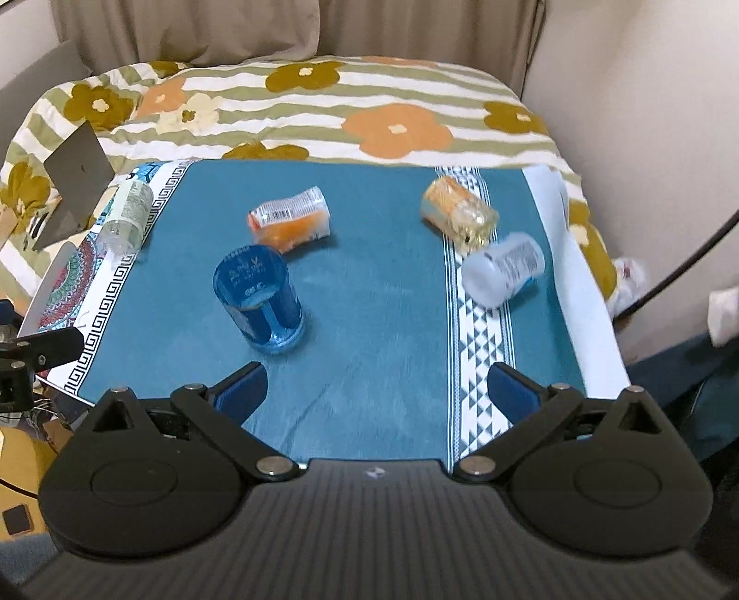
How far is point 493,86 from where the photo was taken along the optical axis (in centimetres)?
108.5

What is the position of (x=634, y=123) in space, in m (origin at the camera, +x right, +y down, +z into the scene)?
(0.677, -0.420, 0.637)

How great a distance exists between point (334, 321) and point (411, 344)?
78 millimetres

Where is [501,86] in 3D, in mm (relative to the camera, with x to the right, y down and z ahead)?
(481, -755, 1100)

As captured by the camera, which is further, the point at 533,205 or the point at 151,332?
the point at 533,205

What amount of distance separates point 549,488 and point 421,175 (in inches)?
18.27

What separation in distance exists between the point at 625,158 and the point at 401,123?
63.0 centimetres

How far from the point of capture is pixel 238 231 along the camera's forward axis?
398mm

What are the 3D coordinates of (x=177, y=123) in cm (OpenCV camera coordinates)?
(-62.8, -50.6, 87.7)

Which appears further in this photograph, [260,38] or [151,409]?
[260,38]

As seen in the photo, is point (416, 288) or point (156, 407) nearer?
point (156, 407)

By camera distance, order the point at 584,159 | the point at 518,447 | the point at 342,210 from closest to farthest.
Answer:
1. the point at 518,447
2. the point at 342,210
3. the point at 584,159

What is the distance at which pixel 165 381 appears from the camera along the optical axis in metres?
0.286

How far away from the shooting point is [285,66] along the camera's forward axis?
41.15 inches

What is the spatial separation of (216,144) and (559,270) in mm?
875

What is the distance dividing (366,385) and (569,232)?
0.273 metres

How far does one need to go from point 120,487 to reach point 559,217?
1.478 ft

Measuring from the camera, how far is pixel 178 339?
1.025 ft

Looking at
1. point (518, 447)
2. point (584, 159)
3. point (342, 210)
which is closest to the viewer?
point (518, 447)

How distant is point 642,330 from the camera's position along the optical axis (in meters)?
0.673

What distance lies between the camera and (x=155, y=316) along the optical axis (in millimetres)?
325

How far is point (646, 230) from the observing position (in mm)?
654

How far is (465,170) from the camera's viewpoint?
49.3 centimetres
